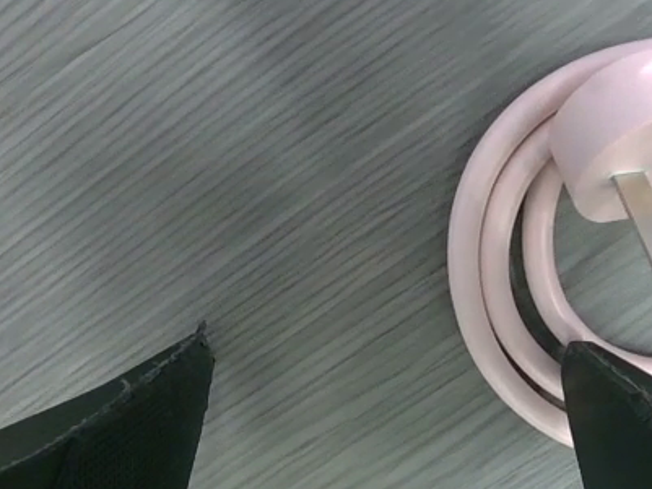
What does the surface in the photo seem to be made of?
It seems to be wood or a wood-look laminate with a streaky grain.
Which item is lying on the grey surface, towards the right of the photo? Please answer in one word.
Cable
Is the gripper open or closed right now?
It looks open
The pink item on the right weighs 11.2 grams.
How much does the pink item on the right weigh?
The pink item on the right weighs 11.2 grams.
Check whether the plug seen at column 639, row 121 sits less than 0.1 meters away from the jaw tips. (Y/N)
Y
